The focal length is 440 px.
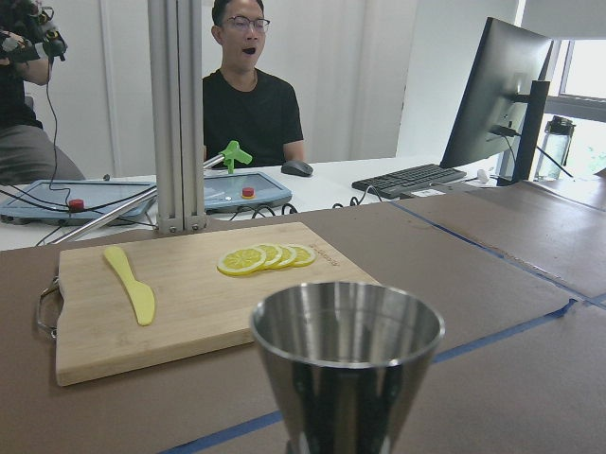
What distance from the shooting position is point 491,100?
1.024 meters

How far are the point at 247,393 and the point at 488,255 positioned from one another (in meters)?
0.436

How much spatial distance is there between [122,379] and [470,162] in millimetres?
952

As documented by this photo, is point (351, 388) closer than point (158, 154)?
Yes

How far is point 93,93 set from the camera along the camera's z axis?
87.76 inches

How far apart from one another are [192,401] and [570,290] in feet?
1.572

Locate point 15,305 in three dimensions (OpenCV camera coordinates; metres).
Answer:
(-0.298, 0.078, 0.454)

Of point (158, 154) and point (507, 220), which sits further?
point (507, 220)

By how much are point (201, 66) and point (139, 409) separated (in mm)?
425

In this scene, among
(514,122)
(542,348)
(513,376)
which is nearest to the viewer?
(513,376)

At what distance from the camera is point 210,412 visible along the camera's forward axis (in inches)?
13.21

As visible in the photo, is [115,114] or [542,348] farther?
[115,114]

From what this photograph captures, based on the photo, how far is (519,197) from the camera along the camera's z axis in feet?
3.087

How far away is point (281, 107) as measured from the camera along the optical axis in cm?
169.3

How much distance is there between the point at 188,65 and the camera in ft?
1.857

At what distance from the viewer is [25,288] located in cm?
48.4

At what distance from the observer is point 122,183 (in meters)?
1.100

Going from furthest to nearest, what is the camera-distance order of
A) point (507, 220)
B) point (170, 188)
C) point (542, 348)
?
point (507, 220) > point (170, 188) > point (542, 348)

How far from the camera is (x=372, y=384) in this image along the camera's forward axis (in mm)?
95

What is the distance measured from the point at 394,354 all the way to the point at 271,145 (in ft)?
5.325

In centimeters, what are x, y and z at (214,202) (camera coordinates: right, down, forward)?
(-20.6, -6.2, 101.9)

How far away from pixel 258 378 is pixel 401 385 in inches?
11.67

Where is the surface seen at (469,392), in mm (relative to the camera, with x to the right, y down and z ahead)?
(141, 138, 374)
